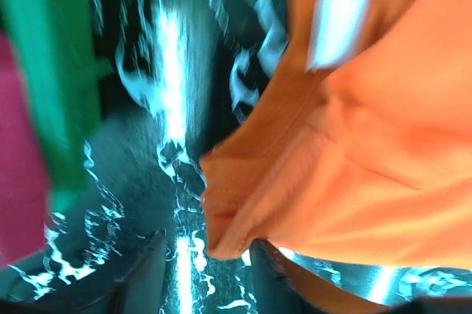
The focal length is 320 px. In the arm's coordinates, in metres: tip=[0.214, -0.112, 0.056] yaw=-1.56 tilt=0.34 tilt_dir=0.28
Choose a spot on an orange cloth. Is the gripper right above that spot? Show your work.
Orange cloth: pixel (349, 167)
Going straight down, the gripper lands at: (211, 217)
Gap right in the picture ≈ 0.062 m
Gap up in the picture ≈ 0.032 m
Picture right, in the arm's axes = (cos(yaw), sin(yaw)) = (cos(-1.56), sin(-1.56)) = (0.011, -1.000)
Picture up, in the arm's axes = (-sin(yaw), cos(yaw)) = (1.000, 0.011)
Move = gap right × picture right + gap up × picture up = 0.062 × (0.011, -1.000) + 0.032 × (1.000, 0.011) = (0.033, -0.062) m
New position = tip + move = (0.214, -0.112) + (0.033, -0.062) = (0.247, -0.174) m
Distance to move = √(0.033² + (-0.062)²) = 0.070 m
Lined up (within 0.02 m)? 0.070 ≥ 0.02, so no
